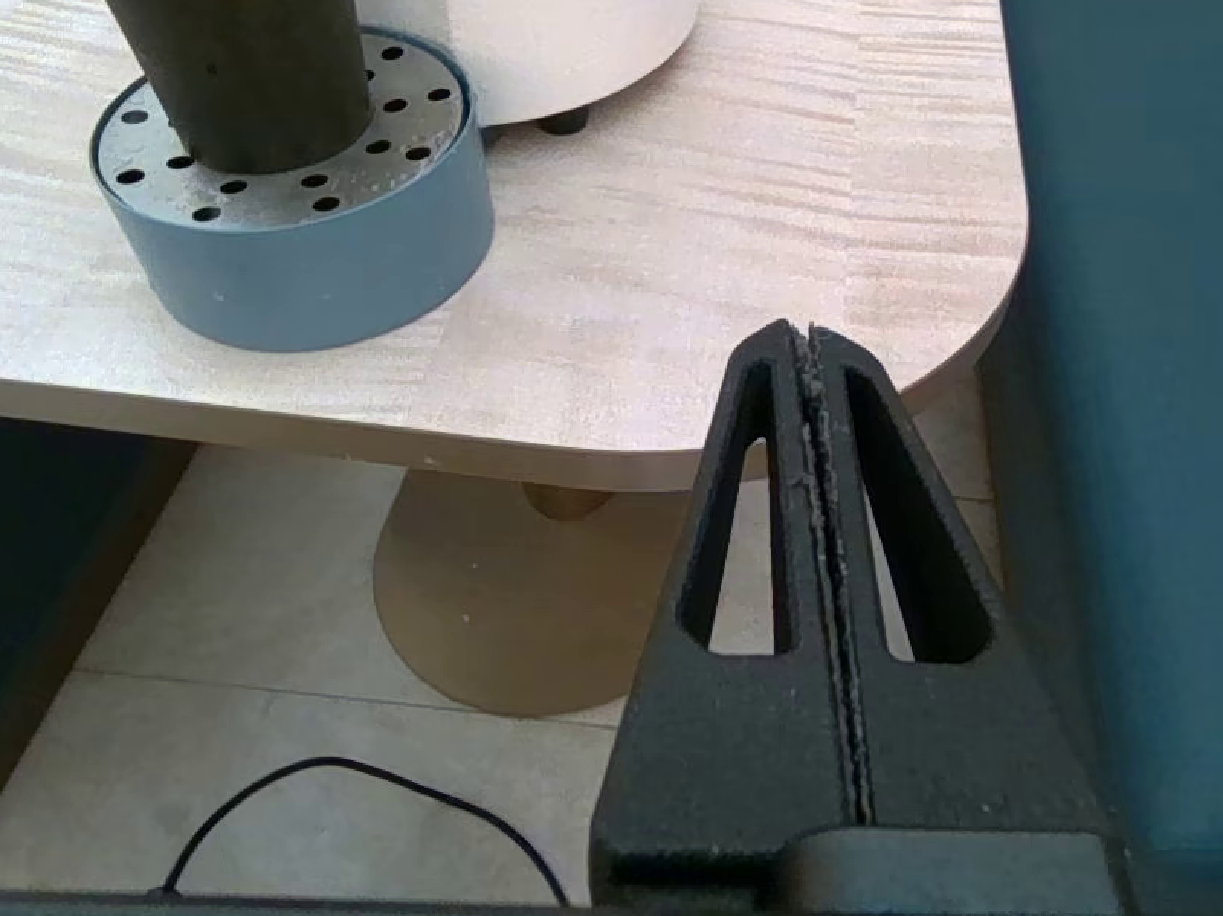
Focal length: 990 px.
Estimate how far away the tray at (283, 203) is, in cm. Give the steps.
Actual size ~ 11.2 cm
Edge pixels: (128, 239), (483, 157)
Apparent size = sqrt((483 - 128)**2 + (239 - 157)**2) = 364 px
Distance = focal length * actual size / apparent size = 990 * 11.2 / 364 = 30.5 cm
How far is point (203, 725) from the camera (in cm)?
100.5
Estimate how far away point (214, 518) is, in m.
1.167
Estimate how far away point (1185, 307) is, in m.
0.799
